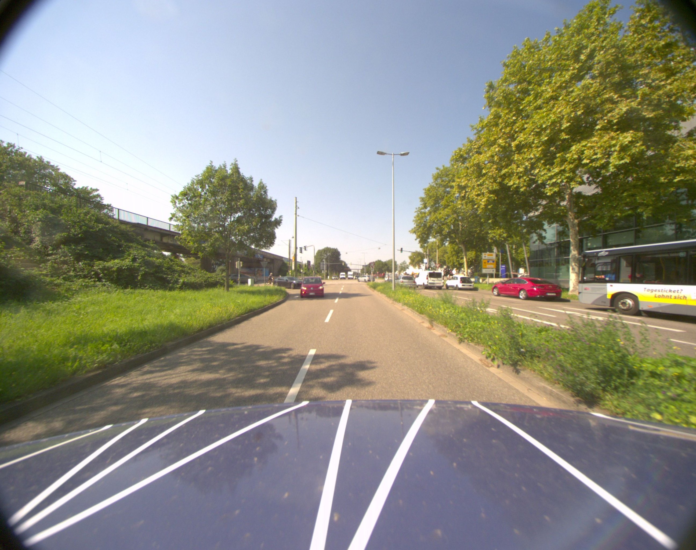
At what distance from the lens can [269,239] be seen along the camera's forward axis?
50.5 feet

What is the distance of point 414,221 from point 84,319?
105 ft

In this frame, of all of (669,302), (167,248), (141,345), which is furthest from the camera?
(167,248)

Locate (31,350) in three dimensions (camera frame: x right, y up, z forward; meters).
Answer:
(-6.22, -1.42, 4.78)

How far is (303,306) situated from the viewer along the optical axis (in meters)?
13.2

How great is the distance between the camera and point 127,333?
19.8ft

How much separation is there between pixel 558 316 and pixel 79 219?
22.7 m

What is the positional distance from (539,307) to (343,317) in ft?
33.7

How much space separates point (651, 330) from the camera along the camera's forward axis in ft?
23.3

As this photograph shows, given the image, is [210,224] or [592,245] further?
[592,245]

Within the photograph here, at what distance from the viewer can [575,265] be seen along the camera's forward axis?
16.4 m

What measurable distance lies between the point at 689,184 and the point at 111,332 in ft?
77.0

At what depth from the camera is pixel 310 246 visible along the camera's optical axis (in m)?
41.0

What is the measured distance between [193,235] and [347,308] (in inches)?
445

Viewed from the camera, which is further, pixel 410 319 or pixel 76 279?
pixel 76 279

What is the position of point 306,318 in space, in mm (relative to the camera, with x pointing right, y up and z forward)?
(-1665, -1605, 9534)

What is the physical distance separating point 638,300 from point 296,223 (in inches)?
1342

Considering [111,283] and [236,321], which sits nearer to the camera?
[236,321]

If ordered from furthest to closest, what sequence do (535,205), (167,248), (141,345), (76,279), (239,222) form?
(167,248) > (535,205) > (239,222) > (76,279) > (141,345)

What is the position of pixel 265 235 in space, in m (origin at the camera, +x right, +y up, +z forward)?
(-5.15, 2.63, 15.09)

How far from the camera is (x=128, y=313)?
8.16 meters

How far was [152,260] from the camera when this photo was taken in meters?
14.7

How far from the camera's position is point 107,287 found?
1174cm
